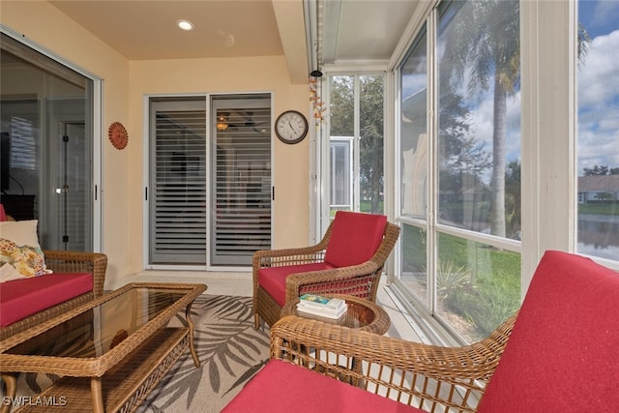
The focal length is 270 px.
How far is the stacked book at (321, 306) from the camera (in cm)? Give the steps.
Opposite edges: (298, 302), (347, 310)
Physical size: about 21.4 cm
Apparent size = sqrt((347 - 298)^2 + (310 - 302)^2) = 50 px
Depth = focal length * physical size / apparent size = 270 * 21.4 / 50 = 115.6 cm
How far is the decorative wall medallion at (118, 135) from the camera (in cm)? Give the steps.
Opposite edges: (118, 121), (118, 150)
Physical size: about 35.0 cm
Apparent size = 150 - 121 = 29 px
Depth = focal length * physical size / apparent size = 270 * 35.0 / 29 = 325.9 cm
